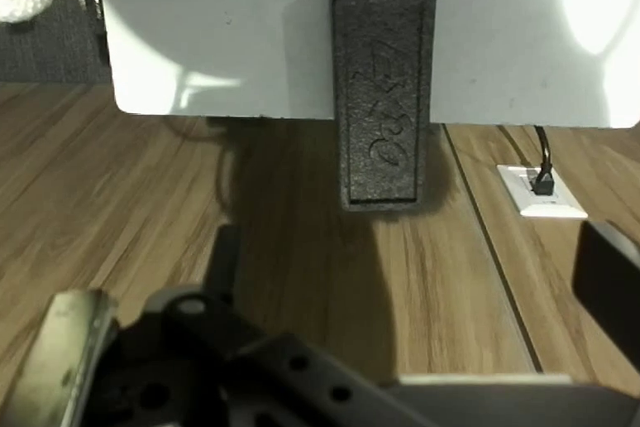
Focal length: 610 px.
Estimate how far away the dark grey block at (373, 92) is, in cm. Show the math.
True size: about 4.8 cm
Edges: (335, 92), (429, 92)
Size in pixels = 429 - 335 = 94 px
Depth = focal length * true size / size in pixels = 610 * 4.8 / 94 = 31.1 cm
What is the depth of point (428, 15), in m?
0.288
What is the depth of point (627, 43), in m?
0.313
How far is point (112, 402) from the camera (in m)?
0.110
